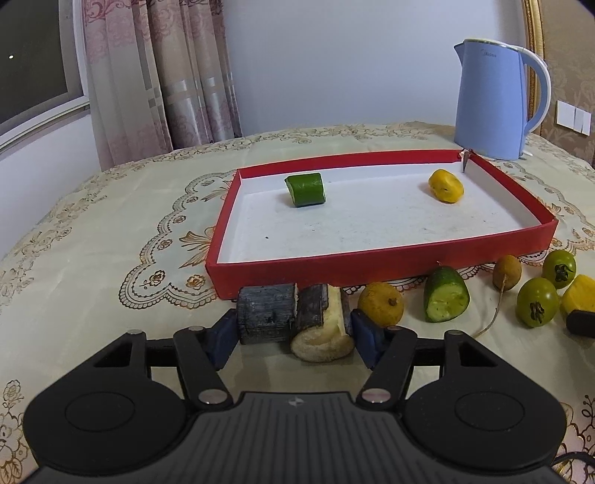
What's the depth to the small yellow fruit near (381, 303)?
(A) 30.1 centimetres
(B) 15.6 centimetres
B
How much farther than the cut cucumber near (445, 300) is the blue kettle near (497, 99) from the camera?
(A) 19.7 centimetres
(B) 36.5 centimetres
A
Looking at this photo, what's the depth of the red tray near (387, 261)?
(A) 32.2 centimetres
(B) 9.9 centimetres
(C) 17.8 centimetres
C
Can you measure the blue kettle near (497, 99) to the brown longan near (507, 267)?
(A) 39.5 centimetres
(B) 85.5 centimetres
A
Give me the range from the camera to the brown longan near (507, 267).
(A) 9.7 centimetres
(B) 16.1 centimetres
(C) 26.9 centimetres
B
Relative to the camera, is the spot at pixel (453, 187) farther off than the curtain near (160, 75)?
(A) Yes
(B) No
B
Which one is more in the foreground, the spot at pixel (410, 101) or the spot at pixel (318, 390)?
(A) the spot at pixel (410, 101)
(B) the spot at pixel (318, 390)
B
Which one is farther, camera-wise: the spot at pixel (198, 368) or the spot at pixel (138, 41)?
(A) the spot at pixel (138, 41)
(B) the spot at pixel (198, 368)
A
